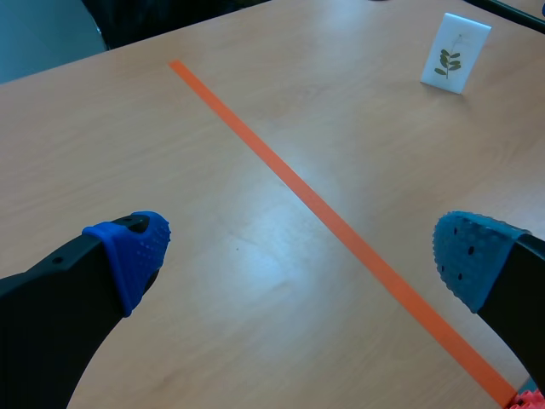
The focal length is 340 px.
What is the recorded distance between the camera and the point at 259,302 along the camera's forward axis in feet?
0.996

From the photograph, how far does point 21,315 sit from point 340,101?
462 mm

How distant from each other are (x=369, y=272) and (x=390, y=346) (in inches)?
2.71

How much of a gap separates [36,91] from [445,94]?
58.8 centimetres

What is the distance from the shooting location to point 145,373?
10.59 inches

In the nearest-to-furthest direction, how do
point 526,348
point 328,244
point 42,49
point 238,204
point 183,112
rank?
point 526,348, point 328,244, point 238,204, point 183,112, point 42,49

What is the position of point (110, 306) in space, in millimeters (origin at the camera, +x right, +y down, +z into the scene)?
(-43, 25, 87)

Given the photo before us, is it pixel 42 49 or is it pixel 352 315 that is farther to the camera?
pixel 42 49

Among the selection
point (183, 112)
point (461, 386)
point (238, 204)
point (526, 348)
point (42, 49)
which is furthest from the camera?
point (42, 49)

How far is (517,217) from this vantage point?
14.21 inches

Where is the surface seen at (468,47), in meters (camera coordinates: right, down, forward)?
(0.256, -0.217, 0.439)

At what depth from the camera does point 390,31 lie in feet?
1.902

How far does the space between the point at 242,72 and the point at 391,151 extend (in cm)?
25.2

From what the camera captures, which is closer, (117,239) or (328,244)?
(117,239)

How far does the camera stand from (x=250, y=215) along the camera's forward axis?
1.173ft

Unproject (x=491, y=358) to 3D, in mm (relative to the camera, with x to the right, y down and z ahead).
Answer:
(182, 124, 278)

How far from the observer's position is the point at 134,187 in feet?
1.239

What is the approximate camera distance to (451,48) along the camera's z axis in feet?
1.486

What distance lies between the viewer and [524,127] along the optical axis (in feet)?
1.456

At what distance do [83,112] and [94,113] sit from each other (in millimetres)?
17

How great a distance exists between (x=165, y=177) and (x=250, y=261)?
0.482 ft

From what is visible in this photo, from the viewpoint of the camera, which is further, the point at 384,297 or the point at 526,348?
the point at 384,297

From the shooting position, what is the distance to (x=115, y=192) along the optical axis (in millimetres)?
373
